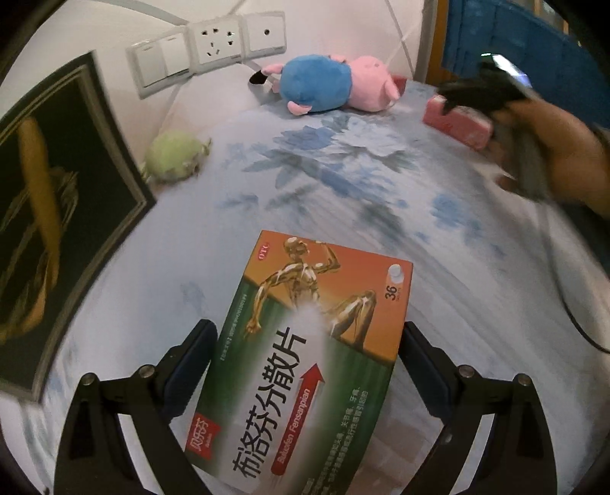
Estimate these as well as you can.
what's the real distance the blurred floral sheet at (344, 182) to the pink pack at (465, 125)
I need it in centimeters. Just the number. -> 25.1
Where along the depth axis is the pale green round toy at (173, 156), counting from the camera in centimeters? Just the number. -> 20.0
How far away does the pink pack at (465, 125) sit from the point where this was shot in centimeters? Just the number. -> 25.4
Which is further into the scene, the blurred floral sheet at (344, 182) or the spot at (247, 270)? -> blurred floral sheet at (344, 182)
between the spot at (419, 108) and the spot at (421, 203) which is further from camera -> spot at (419, 108)
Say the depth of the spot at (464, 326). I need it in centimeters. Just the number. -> 13.7
